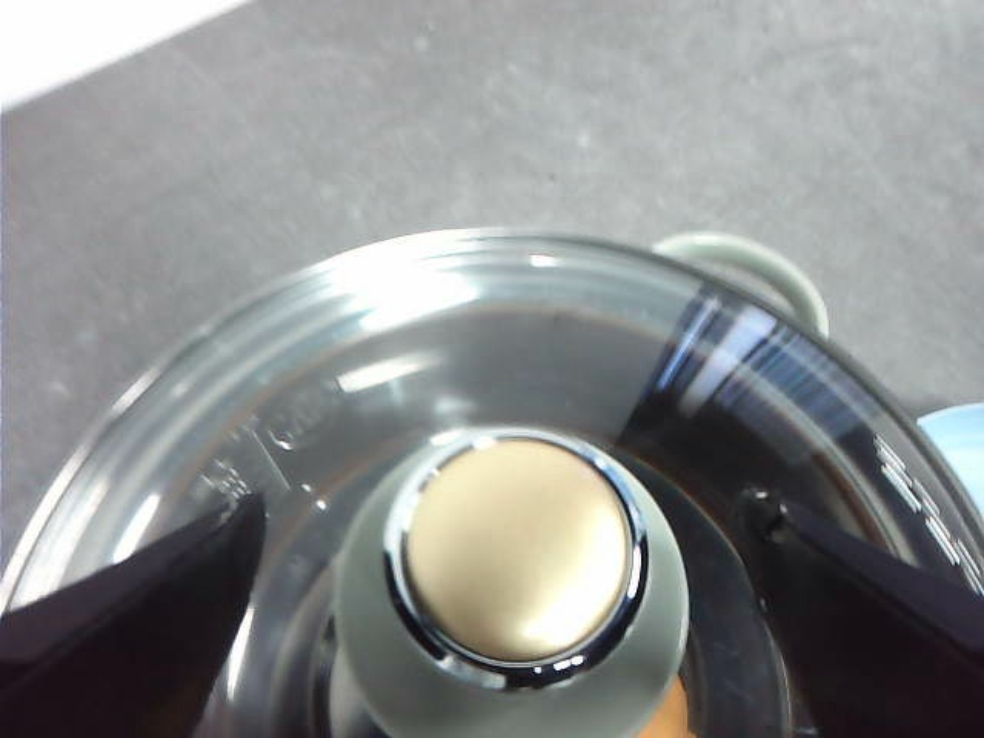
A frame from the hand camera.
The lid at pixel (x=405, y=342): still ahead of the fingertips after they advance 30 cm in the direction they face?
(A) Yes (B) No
(B)
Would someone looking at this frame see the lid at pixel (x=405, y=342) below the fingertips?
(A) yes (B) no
(B)
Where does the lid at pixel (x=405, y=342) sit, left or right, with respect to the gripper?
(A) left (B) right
(A)
